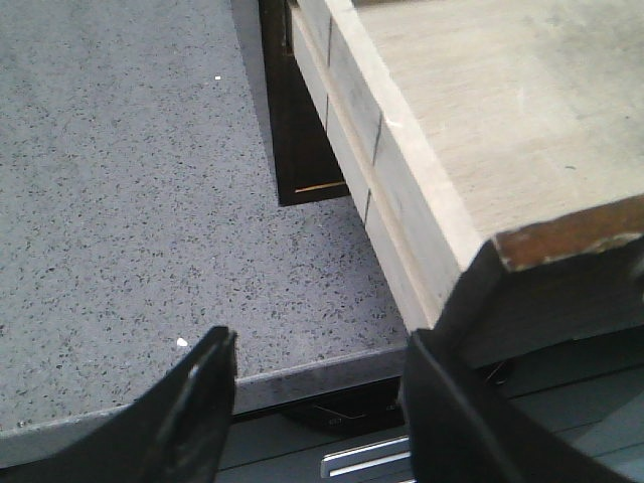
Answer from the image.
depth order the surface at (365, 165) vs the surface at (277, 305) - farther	the surface at (277, 305)
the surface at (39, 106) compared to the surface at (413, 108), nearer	the surface at (413, 108)
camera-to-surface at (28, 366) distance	0.27 m
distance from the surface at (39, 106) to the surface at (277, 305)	0.28 m
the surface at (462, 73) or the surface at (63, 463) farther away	the surface at (462, 73)
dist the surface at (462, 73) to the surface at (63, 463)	0.23 m
